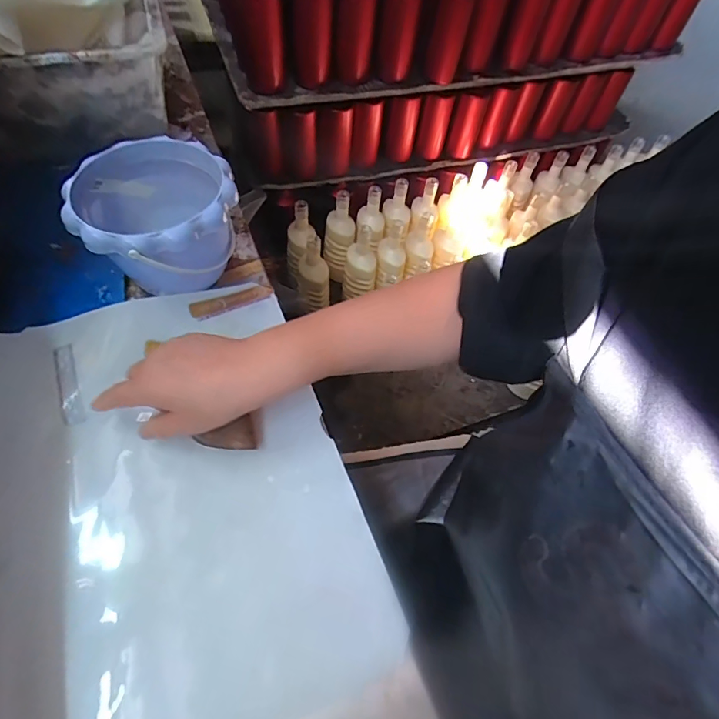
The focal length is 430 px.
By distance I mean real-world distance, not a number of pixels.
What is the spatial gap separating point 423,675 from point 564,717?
13.3 cm

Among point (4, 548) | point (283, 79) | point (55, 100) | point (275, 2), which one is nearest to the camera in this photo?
point (4, 548)

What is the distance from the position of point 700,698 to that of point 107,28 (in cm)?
84.2

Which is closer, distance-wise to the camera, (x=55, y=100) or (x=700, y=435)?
(x=700, y=435)

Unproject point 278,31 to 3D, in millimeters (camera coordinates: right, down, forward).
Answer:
(-152, -613, 811)

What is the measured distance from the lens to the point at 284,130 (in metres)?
1.030

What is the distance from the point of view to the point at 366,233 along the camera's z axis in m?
1.006

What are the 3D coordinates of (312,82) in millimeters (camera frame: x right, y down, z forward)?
(-101, -588, 922)

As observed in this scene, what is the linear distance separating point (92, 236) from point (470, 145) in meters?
1.285

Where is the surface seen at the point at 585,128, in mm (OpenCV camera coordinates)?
(741, -756, 1424)

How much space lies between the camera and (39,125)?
1.814 feet

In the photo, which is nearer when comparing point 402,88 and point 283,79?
point 283,79

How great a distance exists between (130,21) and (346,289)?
2.174 ft

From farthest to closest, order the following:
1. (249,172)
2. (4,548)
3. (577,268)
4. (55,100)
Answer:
1. (249,172)
2. (55,100)
3. (4,548)
4. (577,268)

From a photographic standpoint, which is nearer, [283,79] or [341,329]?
[341,329]

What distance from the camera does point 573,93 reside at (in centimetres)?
127.7

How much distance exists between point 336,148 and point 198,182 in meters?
0.710

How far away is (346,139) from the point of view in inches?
42.79

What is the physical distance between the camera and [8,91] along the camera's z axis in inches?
20.19

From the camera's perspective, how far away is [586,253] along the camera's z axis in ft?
0.806

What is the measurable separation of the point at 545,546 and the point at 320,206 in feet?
3.771

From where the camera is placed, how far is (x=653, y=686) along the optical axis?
0.600 ft

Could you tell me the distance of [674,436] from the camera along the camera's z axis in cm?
18.3
